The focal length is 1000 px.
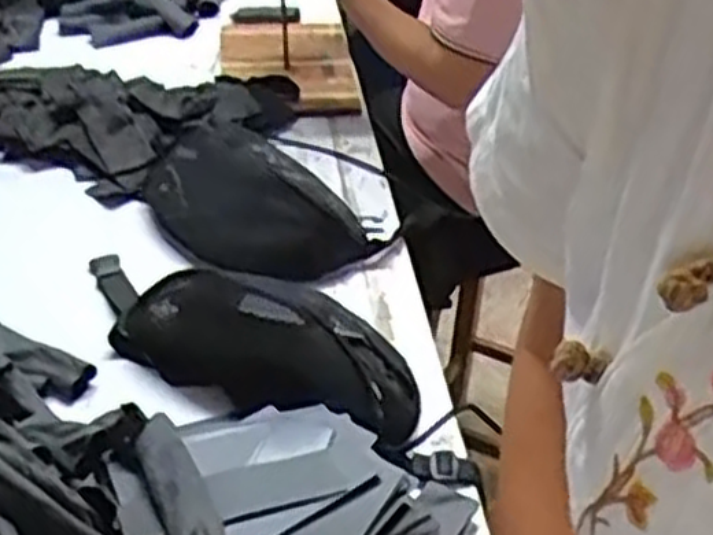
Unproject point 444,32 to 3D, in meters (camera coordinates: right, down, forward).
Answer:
(0.101, -0.268, 1.143)

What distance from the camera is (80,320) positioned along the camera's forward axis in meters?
1.174

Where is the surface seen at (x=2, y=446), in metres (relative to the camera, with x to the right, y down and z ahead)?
(-0.229, 0.116, 0.659)

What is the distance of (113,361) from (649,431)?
0.726 metres

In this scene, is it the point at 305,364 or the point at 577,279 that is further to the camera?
the point at 305,364

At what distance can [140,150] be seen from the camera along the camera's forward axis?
1203 millimetres

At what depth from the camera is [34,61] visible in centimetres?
142.0

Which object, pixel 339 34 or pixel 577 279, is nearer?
pixel 577 279

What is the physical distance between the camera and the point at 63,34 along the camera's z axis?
1.470m

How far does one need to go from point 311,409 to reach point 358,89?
2.210 feet

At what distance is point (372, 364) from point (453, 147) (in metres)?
0.507

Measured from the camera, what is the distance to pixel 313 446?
73.9 centimetres

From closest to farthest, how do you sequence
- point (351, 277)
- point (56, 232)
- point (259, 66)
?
point (351, 277)
point (56, 232)
point (259, 66)

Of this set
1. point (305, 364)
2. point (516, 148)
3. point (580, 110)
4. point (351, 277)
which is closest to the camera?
point (580, 110)

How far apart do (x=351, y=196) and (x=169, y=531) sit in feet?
1.950

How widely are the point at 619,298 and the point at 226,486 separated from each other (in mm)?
442

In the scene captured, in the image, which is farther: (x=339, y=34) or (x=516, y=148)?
(x=339, y=34)

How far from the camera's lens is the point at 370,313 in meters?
1.013

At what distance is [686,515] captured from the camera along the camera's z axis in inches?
10.75

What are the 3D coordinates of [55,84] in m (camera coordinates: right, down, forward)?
(-0.377, -0.230, 1.275)

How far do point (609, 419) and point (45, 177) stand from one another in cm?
102.3

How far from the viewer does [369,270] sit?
41.01 inches

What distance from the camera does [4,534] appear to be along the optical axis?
0.615 meters
